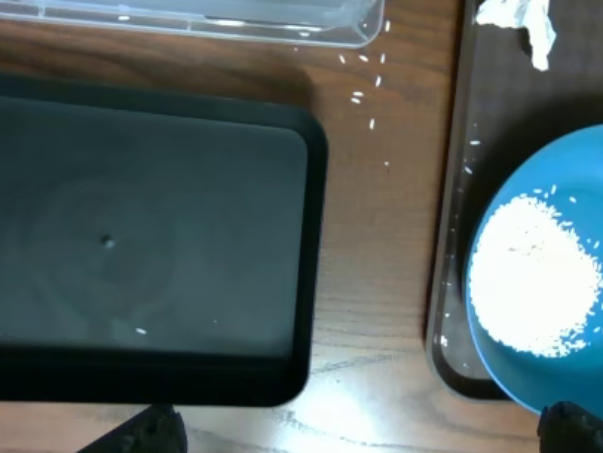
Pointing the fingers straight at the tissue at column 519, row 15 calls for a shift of 107 mm right and 78 mm up.
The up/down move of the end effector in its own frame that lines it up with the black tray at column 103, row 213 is 34 mm down.
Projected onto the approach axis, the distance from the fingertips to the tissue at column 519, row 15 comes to 290 mm.
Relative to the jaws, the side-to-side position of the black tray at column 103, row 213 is 161 mm left.
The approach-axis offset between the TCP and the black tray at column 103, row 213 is 212 mm.
